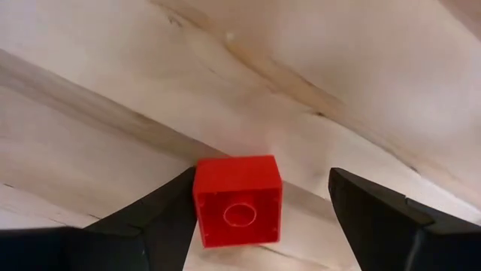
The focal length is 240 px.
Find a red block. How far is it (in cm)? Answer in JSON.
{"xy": [237, 184], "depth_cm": 9.2}
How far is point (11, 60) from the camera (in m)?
0.081
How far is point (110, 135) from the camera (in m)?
0.099
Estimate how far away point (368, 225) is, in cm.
7.8
